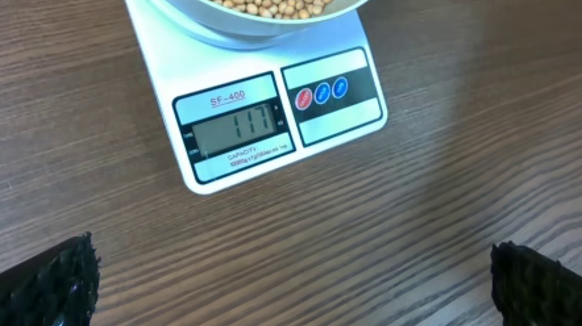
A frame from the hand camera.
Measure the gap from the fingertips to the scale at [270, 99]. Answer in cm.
19 centimetres
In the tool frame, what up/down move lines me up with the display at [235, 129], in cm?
down by 6 centimetres
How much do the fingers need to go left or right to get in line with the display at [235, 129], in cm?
left by 4 centimetres
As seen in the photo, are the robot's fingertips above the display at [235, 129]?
no
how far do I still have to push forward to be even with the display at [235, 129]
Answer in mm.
166 millimetres
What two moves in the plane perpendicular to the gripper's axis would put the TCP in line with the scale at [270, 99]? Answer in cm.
left by 2 centimetres, then down by 4 centimetres
